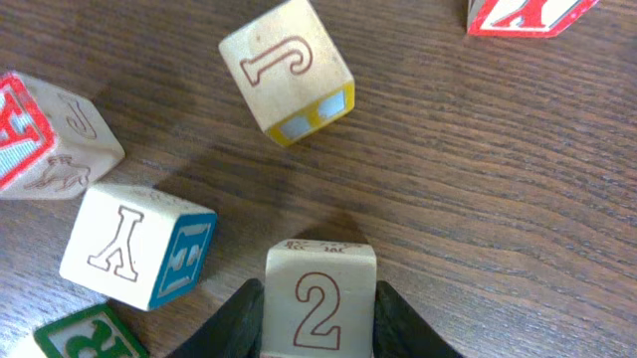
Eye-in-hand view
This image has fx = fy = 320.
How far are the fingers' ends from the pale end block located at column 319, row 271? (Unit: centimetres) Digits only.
1.2
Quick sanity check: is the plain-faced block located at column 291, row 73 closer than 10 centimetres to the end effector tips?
yes
